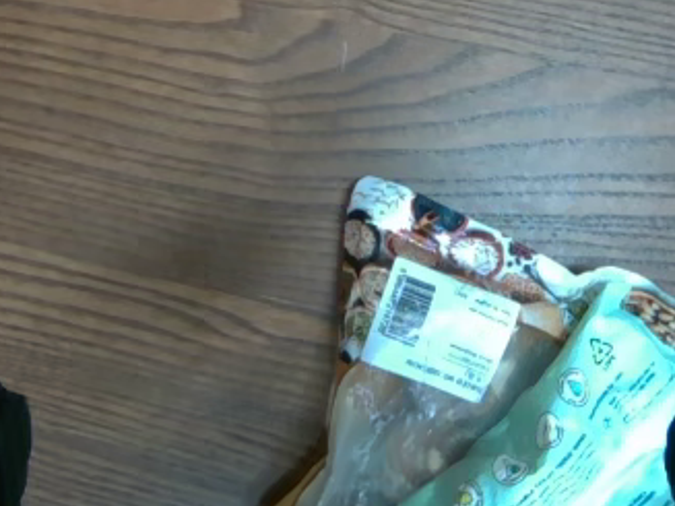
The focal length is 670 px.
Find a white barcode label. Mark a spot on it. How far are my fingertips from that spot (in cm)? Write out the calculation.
Where the fingertips would meet: pixel (333, 418), depth ≈ 9.5 cm
White barcode label: pixel (444, 323), depth ≈ 24.0 cm
Forward = object depth − fingertip depth = 24.0 − 9.5 = 14.5 cm
Right of the fingertips ≈ 3.8 cm
Down from the fingertips ≈ 1.7 cm
Distance = √(forward² + right² + down²) = √(14.5² + 3.8² + 1.7²) = 15.1 cm
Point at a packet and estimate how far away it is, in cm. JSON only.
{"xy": [523, 364], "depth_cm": 24.1}
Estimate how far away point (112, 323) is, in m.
0.28
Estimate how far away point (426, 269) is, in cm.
24.6
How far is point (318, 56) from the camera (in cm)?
28.1
